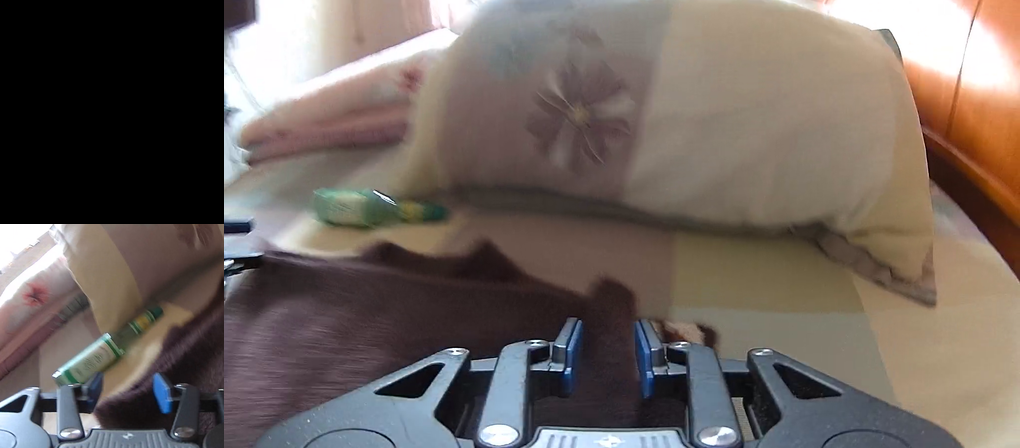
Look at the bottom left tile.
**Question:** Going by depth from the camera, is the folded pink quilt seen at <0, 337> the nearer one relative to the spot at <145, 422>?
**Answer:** No

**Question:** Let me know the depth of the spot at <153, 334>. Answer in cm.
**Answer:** Roughly 36.4 centimetres.

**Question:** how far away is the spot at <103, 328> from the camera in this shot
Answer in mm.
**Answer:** Somewhere near 421 millimetres.

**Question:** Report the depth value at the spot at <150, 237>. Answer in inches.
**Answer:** 14.4 inches.

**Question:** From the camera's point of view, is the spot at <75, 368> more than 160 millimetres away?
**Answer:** Yes

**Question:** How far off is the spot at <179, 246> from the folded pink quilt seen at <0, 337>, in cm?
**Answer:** Around 59.1 centimetres, point to point.

